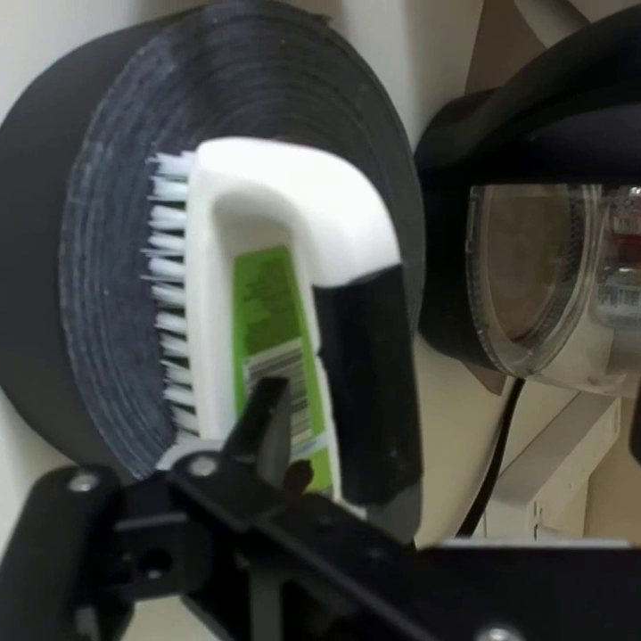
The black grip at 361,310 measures 19 millimetres across.
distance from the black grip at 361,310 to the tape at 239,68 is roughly 83 millimetres
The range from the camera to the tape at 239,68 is 175 millimetres.
